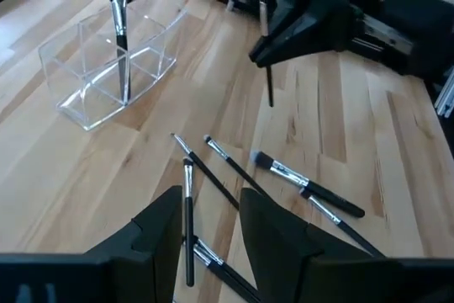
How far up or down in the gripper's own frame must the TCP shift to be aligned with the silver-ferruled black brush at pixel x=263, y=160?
The up/down offset of the silver-ferruled black brush at pixel x=263, y=160 from the tool axis, in gripper coordinates, is 6.2 cm down.

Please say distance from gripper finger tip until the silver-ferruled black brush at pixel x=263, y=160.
About 22.6 cm from the silver-ferruled black brush at pixel x=263, y=160.

